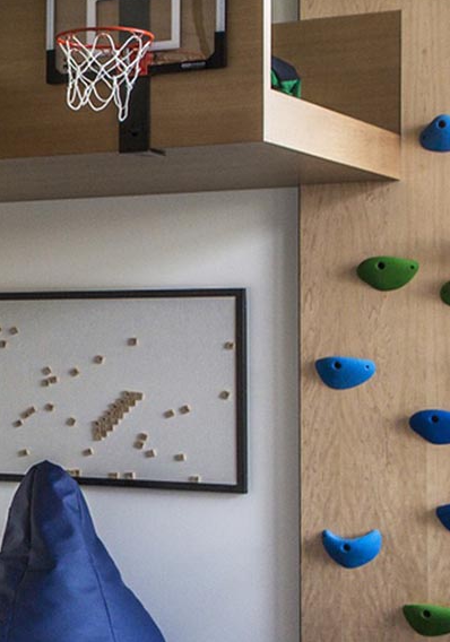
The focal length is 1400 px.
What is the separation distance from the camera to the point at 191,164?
354cm

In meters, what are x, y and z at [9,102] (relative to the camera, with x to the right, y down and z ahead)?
(-0.52, -0.52, 3.39)

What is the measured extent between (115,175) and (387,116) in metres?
0.80

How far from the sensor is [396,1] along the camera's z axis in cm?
398

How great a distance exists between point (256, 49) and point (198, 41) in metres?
0.14

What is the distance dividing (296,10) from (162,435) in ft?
4.44

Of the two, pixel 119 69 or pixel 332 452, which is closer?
pixel 119 69

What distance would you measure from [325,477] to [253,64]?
1414mm

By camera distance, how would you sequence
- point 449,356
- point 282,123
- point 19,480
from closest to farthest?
point 282,123
point 449,356
point 19,480

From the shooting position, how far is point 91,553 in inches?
163

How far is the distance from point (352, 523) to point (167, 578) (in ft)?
2.18

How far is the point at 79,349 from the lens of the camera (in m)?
4.48

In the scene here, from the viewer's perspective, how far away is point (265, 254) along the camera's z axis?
419 cm

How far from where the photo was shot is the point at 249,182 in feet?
13.1

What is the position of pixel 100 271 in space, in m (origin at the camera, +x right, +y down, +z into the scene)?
(-0.39, -0.16, 4.45)

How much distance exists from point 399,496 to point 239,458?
20.8 inches

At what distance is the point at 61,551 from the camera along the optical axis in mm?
4073

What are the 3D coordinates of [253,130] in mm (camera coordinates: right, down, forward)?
(64, -422, 3100)

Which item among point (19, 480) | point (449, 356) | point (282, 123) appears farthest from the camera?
point (19, 480)

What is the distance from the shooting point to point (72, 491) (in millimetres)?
4216

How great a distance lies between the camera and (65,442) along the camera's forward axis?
4516 mm

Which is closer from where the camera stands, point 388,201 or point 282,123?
point 282,123
